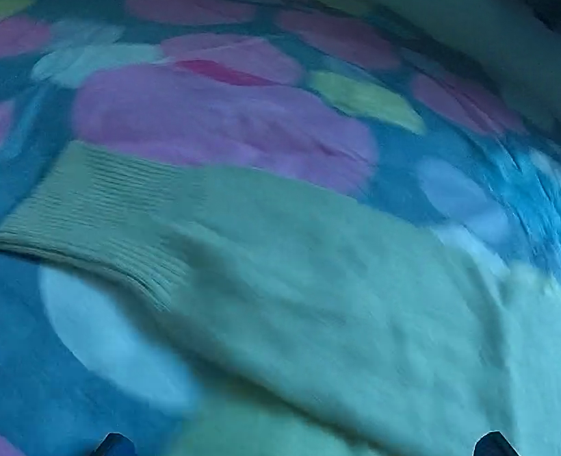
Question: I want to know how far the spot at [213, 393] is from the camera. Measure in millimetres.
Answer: 119 millimetres.

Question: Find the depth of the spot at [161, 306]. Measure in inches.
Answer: 5.3 inches or so.

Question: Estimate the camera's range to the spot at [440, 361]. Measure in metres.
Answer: Its depth is about 0.152 metres.

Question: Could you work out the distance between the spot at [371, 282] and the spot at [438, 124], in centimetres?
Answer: Best guess: 24.3 centimetres.

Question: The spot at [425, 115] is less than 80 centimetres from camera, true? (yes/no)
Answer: Yes

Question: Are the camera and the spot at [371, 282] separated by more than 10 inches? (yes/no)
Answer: No

